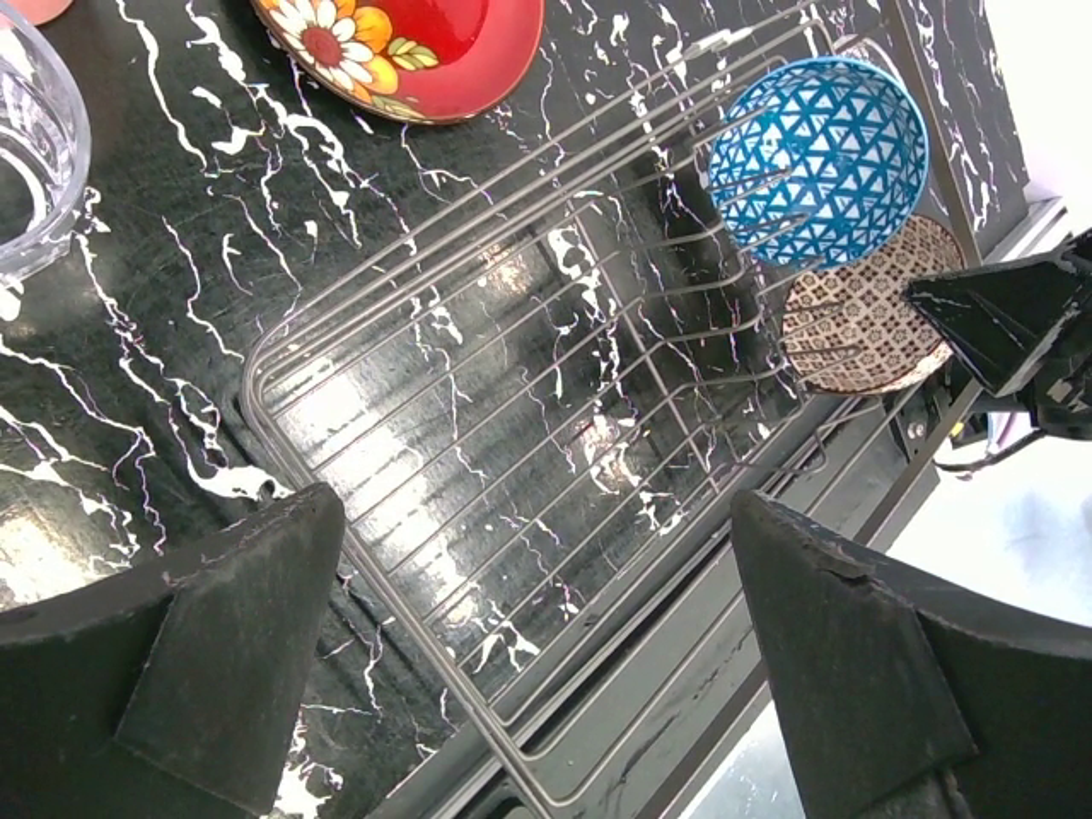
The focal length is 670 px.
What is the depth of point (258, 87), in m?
0.300
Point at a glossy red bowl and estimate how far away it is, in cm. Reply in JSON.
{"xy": [415, 60], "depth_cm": 33.2}
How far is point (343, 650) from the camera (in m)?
0.323
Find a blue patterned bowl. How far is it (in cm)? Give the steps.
Position in the image: (840, 123)
Opposite edges: (759, 82), (881, 245)
Span in the image = sqrt((881 - 759)^2 + (245 - 82)^2) = 204 px
True span ≈ 11.5 cm
Depth = focal length * true span / span in the image = 670 * 11.5 / 204 = 37.8 cm
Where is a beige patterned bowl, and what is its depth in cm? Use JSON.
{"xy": [855, 340], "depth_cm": 43.2}
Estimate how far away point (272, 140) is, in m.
0.304
